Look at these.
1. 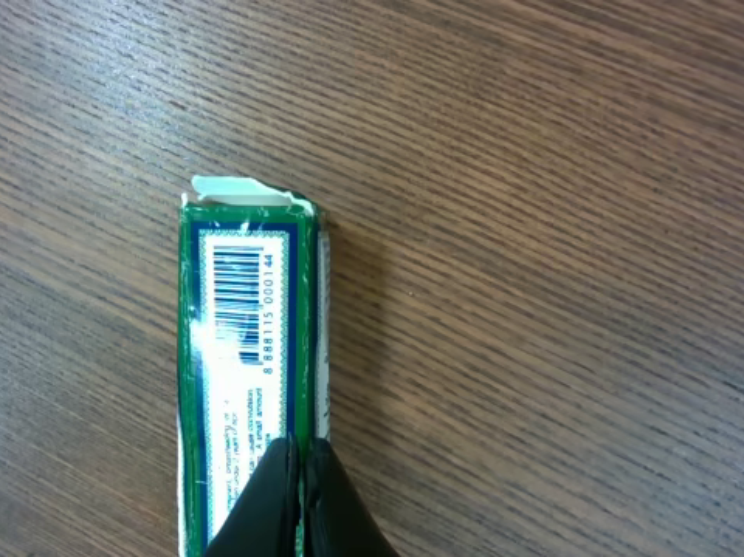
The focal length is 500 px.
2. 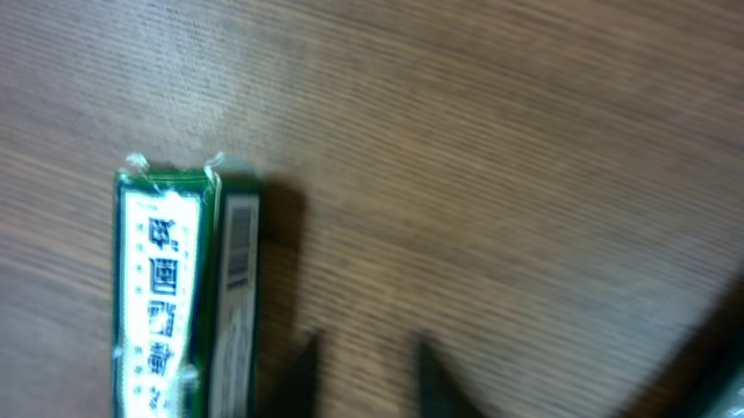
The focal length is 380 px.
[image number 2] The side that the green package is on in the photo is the left.
